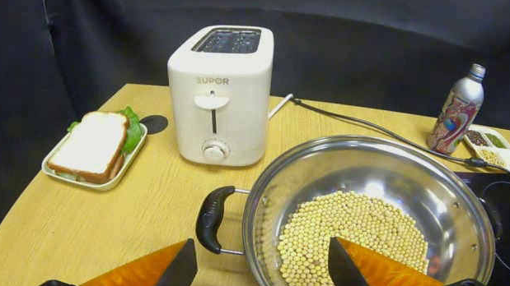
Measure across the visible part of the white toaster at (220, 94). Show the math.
Actual span ≈ 10.9 cm
Edges: (171, 92), (269, 97)
Apparent span = √((269 - 171)² + (97 - 92)²) = 98 px
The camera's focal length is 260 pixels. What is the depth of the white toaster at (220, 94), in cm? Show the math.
Distance from the camera = focal length × actual span / apparent span = 260 × 10.9 / 98 = 28.9 cm
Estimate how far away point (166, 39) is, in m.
0.51
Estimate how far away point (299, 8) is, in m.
0.49
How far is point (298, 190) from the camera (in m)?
0.28
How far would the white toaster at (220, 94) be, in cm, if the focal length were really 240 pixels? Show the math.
Distance from the camera = focal length × actual span / apparent span = 240 × 10.9 / 98 = 26.7 cm
